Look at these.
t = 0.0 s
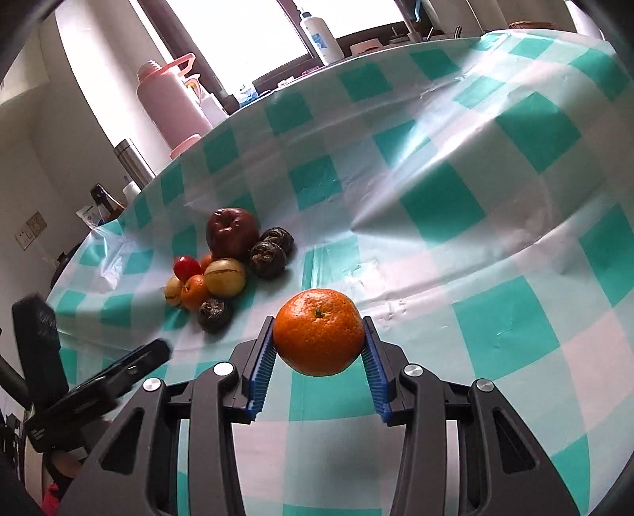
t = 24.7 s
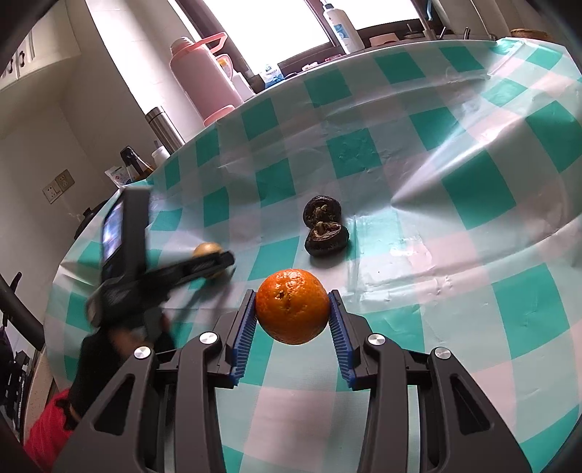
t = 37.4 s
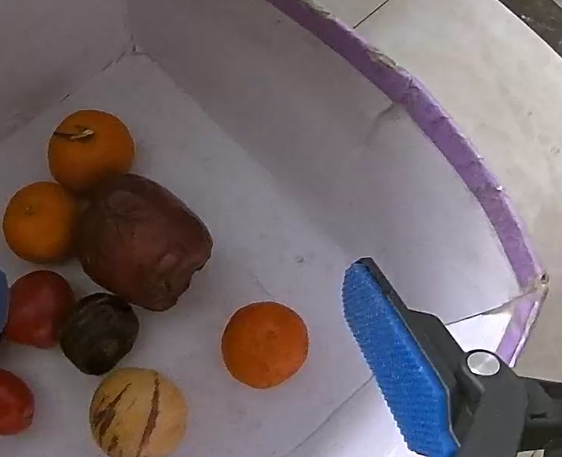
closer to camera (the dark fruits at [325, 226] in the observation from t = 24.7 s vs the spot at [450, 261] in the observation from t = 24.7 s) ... The spot at [450, 261] in the observation from t = 24.7 s.
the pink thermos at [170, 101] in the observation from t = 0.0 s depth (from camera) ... 43 centimeters.
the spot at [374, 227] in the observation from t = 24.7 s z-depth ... 21 centimeters.
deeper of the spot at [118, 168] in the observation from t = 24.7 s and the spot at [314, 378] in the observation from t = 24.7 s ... The spot at [118, 168] in the observation from t = 24.7 s.
